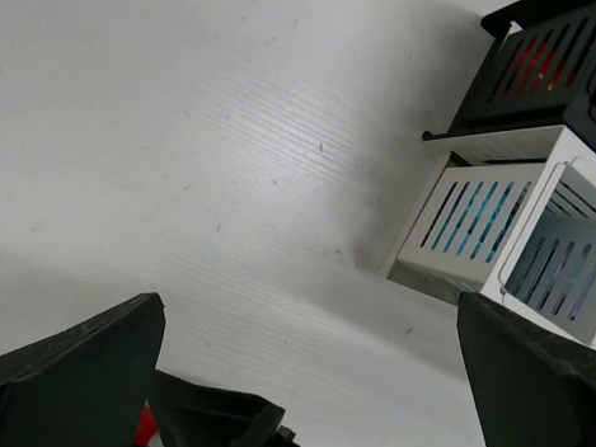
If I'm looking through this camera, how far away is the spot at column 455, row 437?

Roughly 39.4 cm.

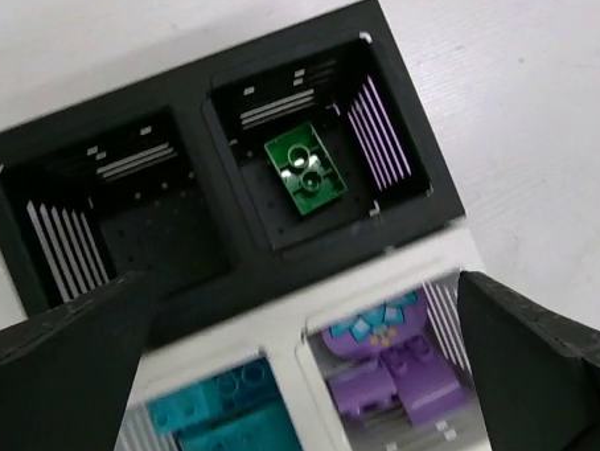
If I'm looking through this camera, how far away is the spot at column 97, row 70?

Roughly 34.9 cm.

